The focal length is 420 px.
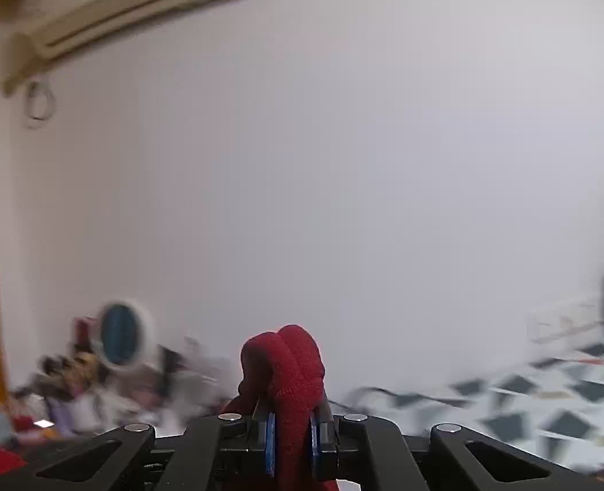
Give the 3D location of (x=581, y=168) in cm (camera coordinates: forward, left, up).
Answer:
(126.5, -97.6, 29.2)

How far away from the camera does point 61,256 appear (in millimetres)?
1273

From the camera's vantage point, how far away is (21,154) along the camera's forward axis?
129.2 centimetres

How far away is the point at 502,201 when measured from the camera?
1.267 metres

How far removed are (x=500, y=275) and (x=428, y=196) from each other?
0.340 metres

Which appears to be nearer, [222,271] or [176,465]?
[176,465]

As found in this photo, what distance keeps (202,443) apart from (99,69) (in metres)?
1.542

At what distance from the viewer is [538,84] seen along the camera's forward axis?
1.272 meters

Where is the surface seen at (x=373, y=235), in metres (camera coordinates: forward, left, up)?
(1.270, -0.211, 0.031)

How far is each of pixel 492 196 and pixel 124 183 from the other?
1162 millimetres

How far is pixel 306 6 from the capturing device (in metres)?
1.283

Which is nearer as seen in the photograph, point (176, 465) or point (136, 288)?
point (176, 465)

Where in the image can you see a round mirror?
(120, 334)

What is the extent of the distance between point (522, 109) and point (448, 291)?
0.675m

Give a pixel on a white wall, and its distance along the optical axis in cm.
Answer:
[370,154], 127.3 cm

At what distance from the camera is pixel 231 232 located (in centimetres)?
127.2

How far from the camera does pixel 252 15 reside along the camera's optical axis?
1285mm

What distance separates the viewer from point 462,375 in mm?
1248

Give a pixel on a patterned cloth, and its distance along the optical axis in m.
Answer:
(599, 394), 0.815 m

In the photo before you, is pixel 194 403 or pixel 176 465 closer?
pixel 176 465
